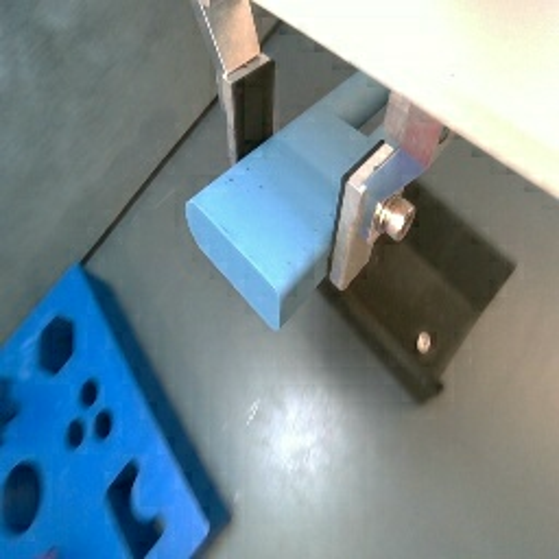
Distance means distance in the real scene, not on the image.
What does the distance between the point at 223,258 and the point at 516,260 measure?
277mm

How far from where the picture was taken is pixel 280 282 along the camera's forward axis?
11.9 centimetres

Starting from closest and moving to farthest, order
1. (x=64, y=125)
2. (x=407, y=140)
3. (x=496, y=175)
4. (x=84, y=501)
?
(x=407, y=140) → (x=84, y=501) → (x=496, y=175) → (x=64, y=125)

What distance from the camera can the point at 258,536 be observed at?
11.10 inches

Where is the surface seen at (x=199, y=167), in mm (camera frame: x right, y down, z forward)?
(-84, -98, 390)

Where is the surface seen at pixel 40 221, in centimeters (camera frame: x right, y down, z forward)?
(-24.9, -4.8, 36.3)

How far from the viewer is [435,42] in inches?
2.56

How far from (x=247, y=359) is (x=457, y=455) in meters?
0.183

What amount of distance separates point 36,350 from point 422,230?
361 mm

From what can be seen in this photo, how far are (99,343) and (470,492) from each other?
31.8 centimetres

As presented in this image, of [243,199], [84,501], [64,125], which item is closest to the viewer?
[243,199]

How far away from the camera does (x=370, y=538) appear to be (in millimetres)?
264

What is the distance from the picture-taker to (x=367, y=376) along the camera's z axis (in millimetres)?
294

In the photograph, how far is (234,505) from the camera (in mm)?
292

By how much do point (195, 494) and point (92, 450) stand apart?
0.306ft

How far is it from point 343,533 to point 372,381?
94 millimetres

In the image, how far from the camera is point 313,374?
30.5 centimetres

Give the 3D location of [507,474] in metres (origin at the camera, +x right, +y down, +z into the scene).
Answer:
(0.177, 0.109, 0.255)

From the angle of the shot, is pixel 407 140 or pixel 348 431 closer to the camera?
pixel 407 140

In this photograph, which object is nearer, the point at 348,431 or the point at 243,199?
the point at 243,199

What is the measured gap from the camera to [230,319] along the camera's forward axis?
33.5 centimetres

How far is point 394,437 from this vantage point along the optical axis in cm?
27.8

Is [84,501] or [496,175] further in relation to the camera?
[496,175]
